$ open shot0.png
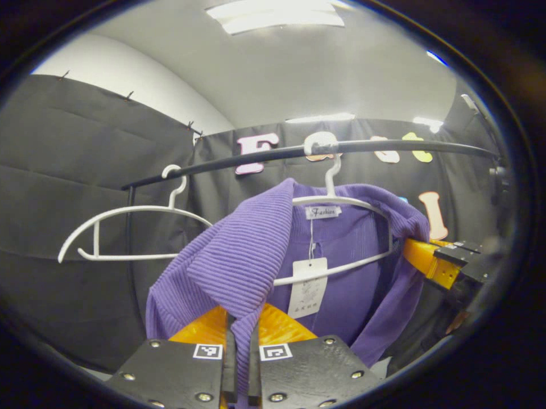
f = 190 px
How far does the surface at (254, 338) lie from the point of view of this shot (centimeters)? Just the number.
7.8

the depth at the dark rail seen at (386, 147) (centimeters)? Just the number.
21.8

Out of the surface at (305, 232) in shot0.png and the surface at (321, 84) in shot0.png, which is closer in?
surface at (305, 232) in shot0.png

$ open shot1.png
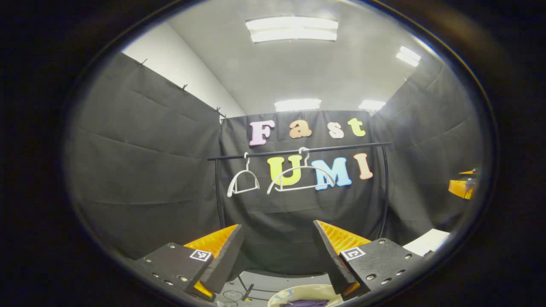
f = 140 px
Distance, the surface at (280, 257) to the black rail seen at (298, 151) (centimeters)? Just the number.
104.4

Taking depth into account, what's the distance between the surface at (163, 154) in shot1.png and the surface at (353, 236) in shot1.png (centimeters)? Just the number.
109.6

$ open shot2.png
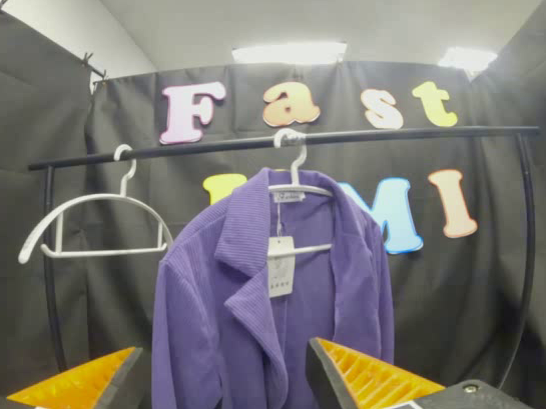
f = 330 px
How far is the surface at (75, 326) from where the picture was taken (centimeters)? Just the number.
99.9

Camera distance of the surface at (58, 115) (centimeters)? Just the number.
110.5

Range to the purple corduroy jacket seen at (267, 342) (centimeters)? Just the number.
35.1

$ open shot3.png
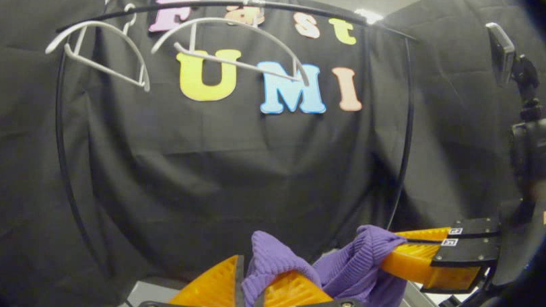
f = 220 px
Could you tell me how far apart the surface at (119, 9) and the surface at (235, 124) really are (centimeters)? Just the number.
118.2

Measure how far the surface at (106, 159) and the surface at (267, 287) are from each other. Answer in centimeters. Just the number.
104.5

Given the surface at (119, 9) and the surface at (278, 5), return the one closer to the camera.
surface at (278, 5)

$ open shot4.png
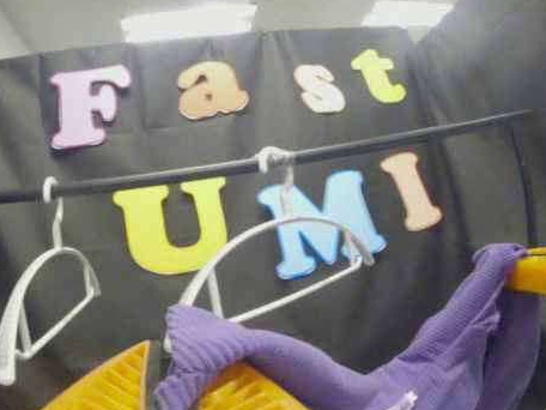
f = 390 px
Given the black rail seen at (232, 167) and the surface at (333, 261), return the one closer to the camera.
black rail seen at (232, 167)

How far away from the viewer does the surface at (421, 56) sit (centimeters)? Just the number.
131.6

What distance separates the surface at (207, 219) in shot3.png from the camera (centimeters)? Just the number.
89.3

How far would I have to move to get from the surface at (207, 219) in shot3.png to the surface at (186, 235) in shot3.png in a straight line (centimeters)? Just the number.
14.8

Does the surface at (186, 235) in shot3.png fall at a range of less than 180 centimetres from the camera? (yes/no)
Yes

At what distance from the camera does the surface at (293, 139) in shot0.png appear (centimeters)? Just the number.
108.0

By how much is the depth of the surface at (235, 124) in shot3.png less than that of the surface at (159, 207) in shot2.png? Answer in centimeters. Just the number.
29.2

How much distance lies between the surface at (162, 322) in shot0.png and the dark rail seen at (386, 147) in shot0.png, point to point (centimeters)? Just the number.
36.5

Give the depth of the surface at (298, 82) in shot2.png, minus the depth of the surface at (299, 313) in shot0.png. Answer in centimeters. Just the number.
109.9

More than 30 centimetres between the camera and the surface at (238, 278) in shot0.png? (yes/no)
No

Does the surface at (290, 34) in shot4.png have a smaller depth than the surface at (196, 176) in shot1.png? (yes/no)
No

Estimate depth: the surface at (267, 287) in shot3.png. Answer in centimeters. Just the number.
9.8

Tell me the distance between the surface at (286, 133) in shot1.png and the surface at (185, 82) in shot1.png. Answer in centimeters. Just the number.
142.4

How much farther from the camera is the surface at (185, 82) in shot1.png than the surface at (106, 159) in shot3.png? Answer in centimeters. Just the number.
38.0

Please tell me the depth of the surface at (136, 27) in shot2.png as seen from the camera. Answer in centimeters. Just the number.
229.9

